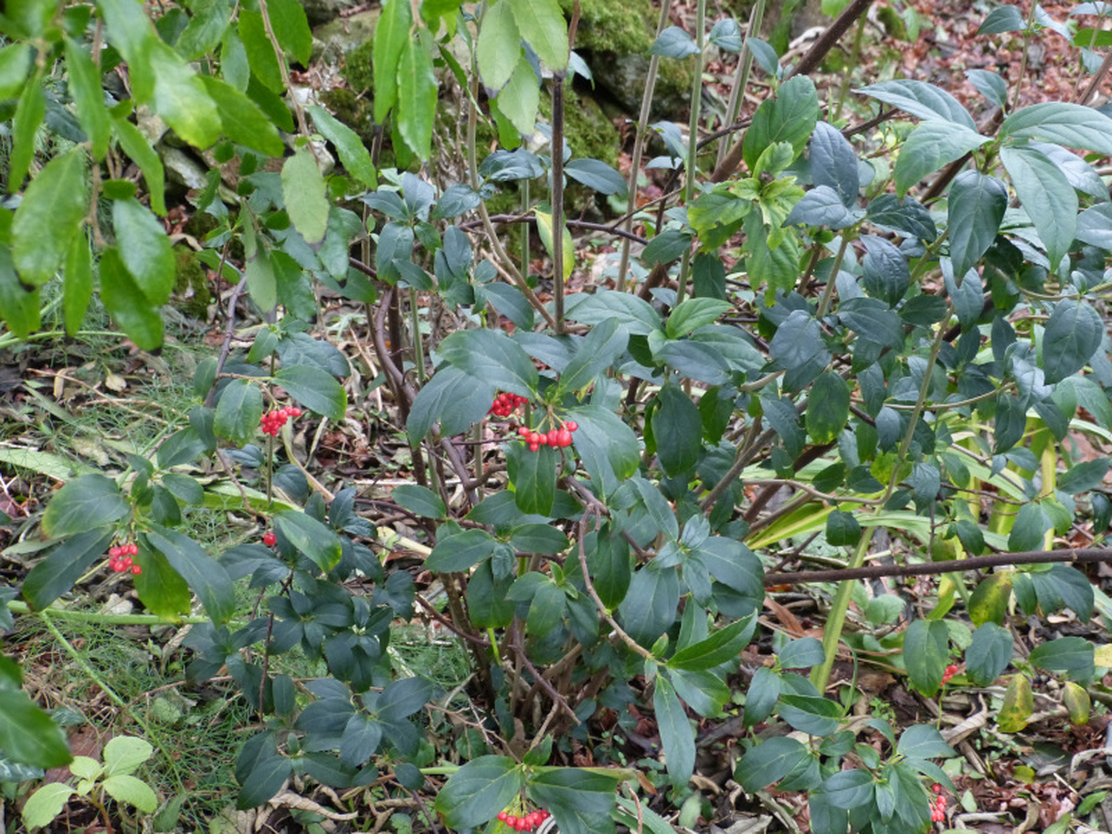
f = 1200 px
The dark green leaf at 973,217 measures 4 centimetres across.
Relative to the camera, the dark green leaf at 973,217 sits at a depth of 82 centimetres.
